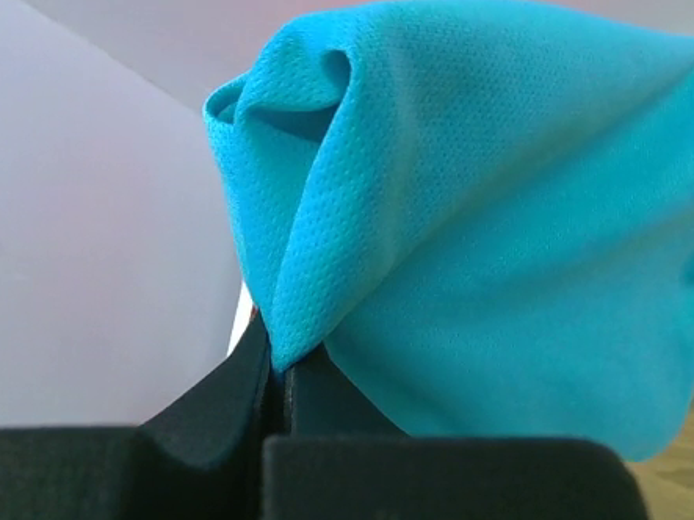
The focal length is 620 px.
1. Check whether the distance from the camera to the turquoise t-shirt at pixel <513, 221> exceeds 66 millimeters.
Yes.
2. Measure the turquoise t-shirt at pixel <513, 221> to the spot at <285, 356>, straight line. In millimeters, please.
68 millimeters.
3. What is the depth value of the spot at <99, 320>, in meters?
0.530 meters.
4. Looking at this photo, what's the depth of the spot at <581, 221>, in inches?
6.1 inches.
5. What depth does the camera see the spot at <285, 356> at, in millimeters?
105 millimeters.
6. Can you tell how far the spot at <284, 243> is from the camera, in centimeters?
10.8 centimeters.
